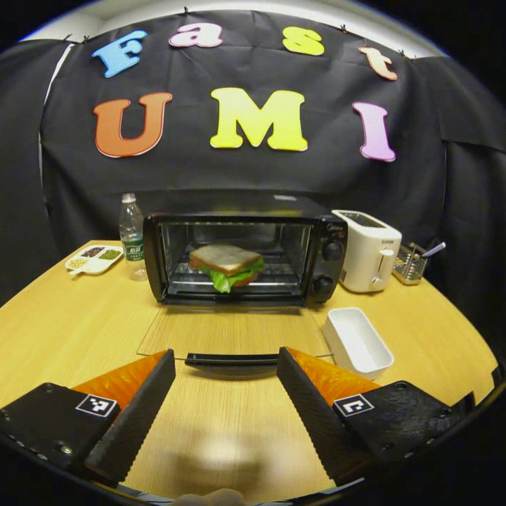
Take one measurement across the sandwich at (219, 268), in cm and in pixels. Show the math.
True span ≈ 13.1 cm
Edge pixels: (195, 268), (263, 268)
Span in pixels = 263 - 195 = 68 px
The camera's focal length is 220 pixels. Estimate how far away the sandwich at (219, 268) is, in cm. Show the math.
Distance from the camera = focal length * true span / span in pixels = 220 * 13.1 / 68 = 42.4 cm
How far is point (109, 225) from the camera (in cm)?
74.3
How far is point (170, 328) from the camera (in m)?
0.351
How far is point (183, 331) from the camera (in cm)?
34.7
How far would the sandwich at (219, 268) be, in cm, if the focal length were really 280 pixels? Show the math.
Distance from the camera = focal length * true span / span in pixels = 280 * 13.1 / 68 = 53.9 cm
